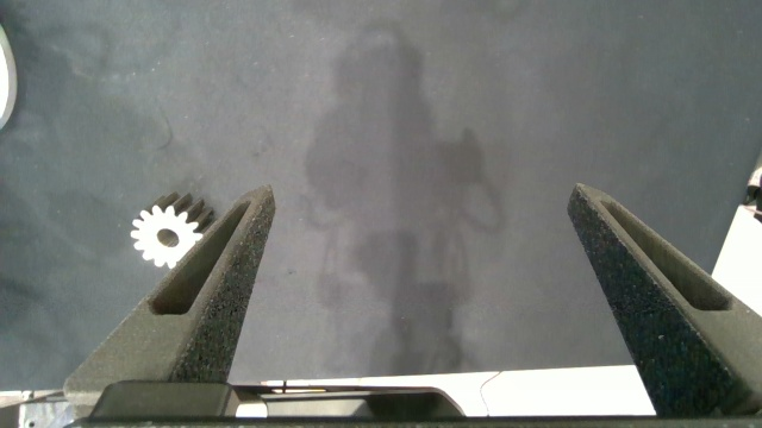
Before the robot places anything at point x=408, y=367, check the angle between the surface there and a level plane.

0°

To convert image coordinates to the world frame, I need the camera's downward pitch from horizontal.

68°

